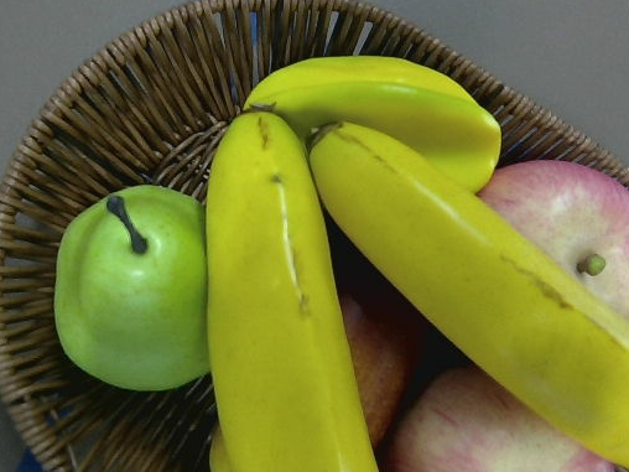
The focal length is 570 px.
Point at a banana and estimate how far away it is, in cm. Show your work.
Location: (550, 341)
Endpoints: (458, 346), (537, 247)
Apparent size = sqrt((537 - 458)^2 + (346 - 247)^2) = 127 px
Actual size ≈ 3.9 cm
Distance from the camera = focal length * actual size / apparent size = 570 * 3.9 / 127 = 17.5 cm
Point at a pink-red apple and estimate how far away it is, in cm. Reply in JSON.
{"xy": [592, 226], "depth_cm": 20.7}
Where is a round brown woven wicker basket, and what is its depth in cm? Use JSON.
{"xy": [140, 115], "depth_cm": 24.6}
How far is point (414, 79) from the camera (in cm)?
21.4
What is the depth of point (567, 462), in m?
0.19
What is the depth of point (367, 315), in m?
0.21
